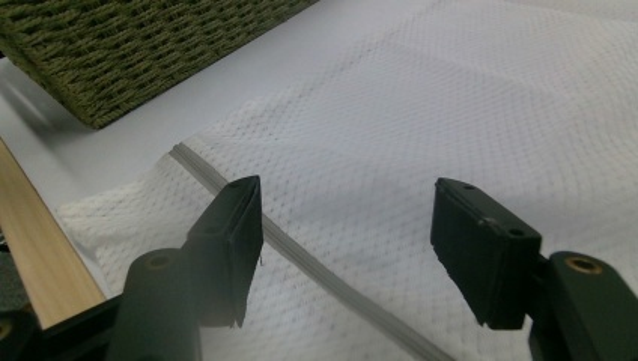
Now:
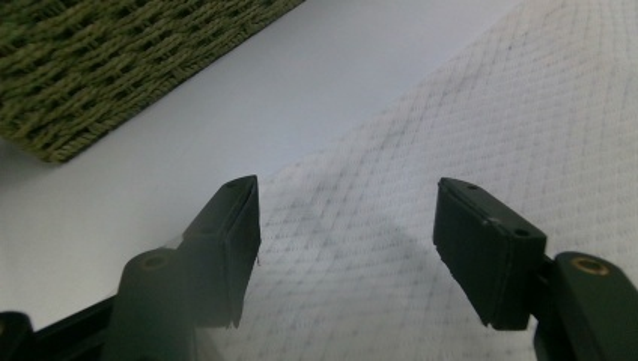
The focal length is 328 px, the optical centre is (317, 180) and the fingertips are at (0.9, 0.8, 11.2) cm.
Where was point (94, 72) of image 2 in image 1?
[127, 70]
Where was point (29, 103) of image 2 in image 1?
[89, 84]
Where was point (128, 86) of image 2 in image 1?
[146, 81]
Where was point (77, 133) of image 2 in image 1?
[112, 108]
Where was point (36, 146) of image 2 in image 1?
[88, 113]
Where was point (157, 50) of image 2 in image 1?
[165, 60]
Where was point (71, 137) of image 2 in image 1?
[108, 110]
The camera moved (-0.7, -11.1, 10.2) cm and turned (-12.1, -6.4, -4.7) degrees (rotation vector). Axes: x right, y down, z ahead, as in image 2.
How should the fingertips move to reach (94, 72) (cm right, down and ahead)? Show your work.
Same point in image 1: (127, 70)
Lens distortion: small
Without the rotation = (127, 70) rotated by (12.1, 6.4, 4.7) degrees = (169, -20)
Shift in y = -20 − 72 = -92 px
Pixels from centre = -20 − 180 = -200 px
Depth = (focal length × move down − pixels from centre × move ahead) / shift = (328 × (-11.1) − (-200) × 10.2) / (-92) = (-3640.8 − (-2040)) / (-92) = -1600.8 / (-92) = 17.4 cm
Right of the camera ≈ -12.0 cm
Down from the camera ≈ -5.8 cm
From the fingertips = (right, down, depth) − fingertips = (-12.0, -5.8, 17.4) − (0.9, 0.8, 11.2) = (-12.9, -6.6, 6.2) cm
Between the fingers? no
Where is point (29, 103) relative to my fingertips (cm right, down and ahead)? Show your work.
Same point in image 1: (89, 84)
Lens distortion: small
Without the rotation = (89, 84) rotated by (12.1, 6.4, 4.7) degrees = (133, -5)
Shift in y = -5 − 103 = -108 px
Pixels from centre = -5 − 180 = -185 px
Depth = (focal length × move down − pixels from centre × move ahead) / shift = (328 × (-11.1) − (-185) × 10.2) / (-108) = (-3640.8 − (-1887)) / (-108) = -1753.8 / (-108) = 16.2 cm
Right of the camera ≈ -14.4 cm
Down from the camera ≈ -3.9 cm
From the fingertips = (right, down, depth) − fingertips = (-14.4, -3.9, 16.2) − (0.9, 0.8, 11.2) = (-15.3, -4.7, 5.0) cm
Between the fingers? no
